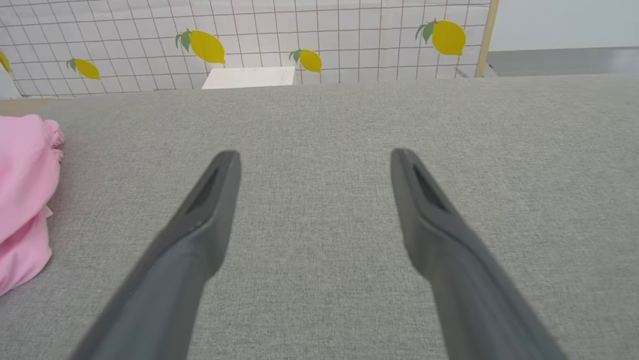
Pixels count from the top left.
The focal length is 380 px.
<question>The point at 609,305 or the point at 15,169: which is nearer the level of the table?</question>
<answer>The point at 609,305.</answer>
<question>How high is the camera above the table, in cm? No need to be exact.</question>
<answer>22 cm.</answer>
